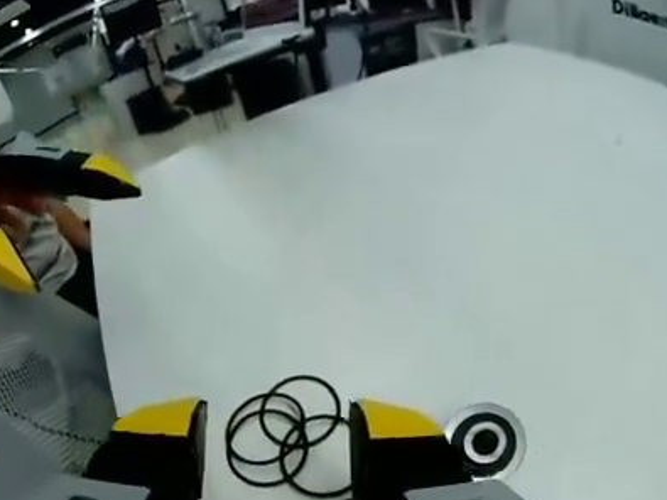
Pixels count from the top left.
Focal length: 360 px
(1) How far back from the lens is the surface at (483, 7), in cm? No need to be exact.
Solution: 168 cm
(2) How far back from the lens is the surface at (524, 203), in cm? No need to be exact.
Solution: 28 cm
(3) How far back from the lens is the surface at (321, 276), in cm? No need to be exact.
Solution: 26 cm
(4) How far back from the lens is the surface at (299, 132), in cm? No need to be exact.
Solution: 48 cm
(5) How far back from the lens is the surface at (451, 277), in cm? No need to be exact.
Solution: 24 cm
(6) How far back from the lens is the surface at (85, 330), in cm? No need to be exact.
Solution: 24 cm
